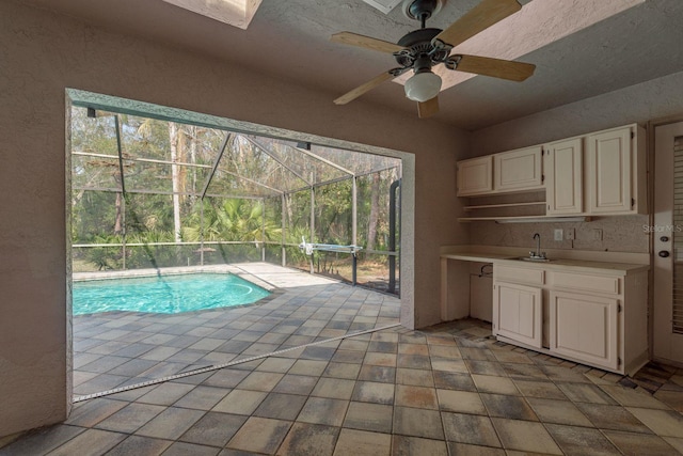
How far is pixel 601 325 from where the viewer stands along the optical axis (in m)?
2.36

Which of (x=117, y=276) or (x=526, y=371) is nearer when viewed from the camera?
(x=526, y=371)

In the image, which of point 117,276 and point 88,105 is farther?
point 117,276

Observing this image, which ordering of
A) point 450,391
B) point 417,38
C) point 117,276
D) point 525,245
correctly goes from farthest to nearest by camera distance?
point 117,276 > point 525,245 > point 450,391 > point 417,38

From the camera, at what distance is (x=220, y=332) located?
3266mm

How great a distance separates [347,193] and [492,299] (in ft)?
11.1

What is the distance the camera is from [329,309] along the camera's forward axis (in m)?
4.20

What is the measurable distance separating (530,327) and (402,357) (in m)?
1.27

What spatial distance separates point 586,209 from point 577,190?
188 mm

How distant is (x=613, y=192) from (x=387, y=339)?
2430 mm

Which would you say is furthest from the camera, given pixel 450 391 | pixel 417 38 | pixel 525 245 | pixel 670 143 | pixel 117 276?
pixel 117 276

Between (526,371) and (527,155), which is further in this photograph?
(527,155)

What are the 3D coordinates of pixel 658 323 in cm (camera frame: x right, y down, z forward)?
(279, 83, 256)

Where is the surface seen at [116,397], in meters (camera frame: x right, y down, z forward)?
(-1.56, 1.18, 2.03)

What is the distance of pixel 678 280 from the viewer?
247cm

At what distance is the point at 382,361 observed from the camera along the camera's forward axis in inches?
102

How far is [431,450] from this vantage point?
155cm

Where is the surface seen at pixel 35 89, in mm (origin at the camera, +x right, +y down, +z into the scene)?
(-1796, -815, 1714)

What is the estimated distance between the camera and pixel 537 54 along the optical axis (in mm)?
2180

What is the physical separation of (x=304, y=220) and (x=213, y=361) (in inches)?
195

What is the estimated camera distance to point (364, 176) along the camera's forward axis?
555 cm

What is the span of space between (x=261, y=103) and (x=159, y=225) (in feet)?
23.1

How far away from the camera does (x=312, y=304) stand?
441cm
